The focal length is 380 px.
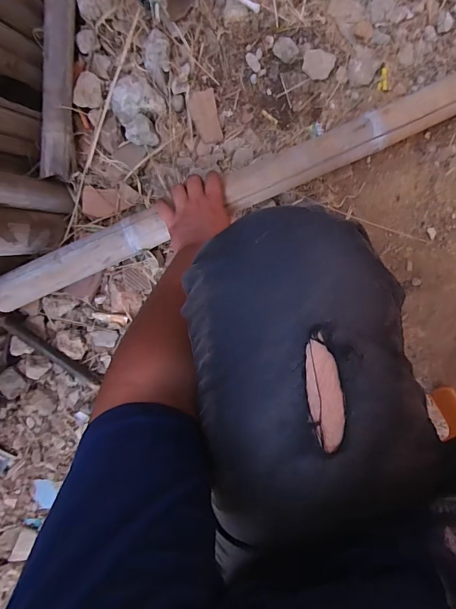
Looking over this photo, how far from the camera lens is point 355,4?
1.926 ft

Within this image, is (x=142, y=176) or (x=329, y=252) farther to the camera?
(x=142, y=176)

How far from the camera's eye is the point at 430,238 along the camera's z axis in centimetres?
63.9

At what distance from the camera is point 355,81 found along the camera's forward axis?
1.984 feet

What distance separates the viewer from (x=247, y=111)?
26.15 inches

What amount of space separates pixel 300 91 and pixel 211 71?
0.546 feet

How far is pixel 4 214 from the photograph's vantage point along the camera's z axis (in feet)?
1.935

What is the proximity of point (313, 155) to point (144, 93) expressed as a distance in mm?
328

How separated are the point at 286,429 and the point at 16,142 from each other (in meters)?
0.668

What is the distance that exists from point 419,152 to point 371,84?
0.145 m

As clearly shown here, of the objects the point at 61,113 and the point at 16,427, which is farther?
the point at 16,427

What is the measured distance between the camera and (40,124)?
663 mm

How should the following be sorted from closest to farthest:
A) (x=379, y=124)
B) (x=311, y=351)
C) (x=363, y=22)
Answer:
(x=311, y=351) < (x=379, y=124) < (x=363, y=22)

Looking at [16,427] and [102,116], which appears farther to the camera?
[16,427]

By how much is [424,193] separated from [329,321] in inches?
21.54

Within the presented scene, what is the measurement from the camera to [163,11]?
2.049 feet

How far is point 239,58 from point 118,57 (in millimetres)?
218

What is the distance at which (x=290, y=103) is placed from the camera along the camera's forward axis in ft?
2.134

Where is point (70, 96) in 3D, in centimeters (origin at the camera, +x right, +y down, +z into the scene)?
(-27.6, -36.7, 65.0)

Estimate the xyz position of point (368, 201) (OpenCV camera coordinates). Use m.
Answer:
(0.258, -0.190, 0.661)

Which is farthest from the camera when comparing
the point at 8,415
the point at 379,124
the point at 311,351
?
the point at 8,415

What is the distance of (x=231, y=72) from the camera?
2.153ft

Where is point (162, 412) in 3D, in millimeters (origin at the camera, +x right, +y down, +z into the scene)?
(-49, 80, 294)
